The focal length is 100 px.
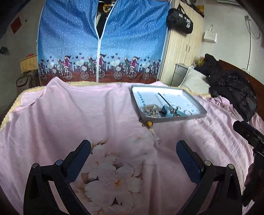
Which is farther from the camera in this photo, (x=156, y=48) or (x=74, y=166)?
(x=156, y=48)

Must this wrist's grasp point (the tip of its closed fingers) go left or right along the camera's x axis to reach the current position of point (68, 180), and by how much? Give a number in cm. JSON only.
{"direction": "left", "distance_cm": 4.8}

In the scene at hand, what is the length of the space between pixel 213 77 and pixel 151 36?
2.554 ft

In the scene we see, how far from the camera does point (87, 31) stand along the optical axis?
2.278 ft

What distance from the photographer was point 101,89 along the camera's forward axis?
18.38 inches

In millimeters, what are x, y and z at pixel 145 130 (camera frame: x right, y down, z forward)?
(41, 60, 312)

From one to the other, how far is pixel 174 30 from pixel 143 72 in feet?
2.548

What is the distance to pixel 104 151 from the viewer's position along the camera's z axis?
21.2cm

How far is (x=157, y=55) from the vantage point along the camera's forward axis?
1087 millimetres

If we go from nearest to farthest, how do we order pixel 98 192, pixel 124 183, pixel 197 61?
pixel 98 192 < pixel 124 183 < pixel 197 61

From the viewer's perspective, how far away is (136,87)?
0.528 m

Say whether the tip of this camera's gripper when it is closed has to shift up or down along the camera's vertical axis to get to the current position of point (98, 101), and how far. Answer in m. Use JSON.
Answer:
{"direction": "up", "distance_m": 0.073}

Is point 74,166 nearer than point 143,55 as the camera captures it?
Yes

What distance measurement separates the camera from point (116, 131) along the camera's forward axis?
291 mm

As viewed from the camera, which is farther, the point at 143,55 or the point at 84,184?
the point at 143,55

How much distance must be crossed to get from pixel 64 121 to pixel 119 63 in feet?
2.993

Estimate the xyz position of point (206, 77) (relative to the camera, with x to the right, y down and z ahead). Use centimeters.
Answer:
(73.0, -33.7, 76.5)

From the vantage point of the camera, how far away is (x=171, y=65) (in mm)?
1255

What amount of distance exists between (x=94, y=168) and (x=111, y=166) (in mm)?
33

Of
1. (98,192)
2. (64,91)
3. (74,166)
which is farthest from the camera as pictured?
(64,91)

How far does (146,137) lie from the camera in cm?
28.7

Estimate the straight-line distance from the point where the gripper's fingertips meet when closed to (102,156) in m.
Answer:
0.114

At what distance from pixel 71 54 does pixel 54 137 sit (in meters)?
0.967

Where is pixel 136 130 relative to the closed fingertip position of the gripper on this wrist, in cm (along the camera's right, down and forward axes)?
(1.2, 2.4, 17.7)

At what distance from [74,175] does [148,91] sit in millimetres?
525

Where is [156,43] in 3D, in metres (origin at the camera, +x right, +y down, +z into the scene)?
(0.274, -0.786, 0.960)

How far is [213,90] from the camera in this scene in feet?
2.306
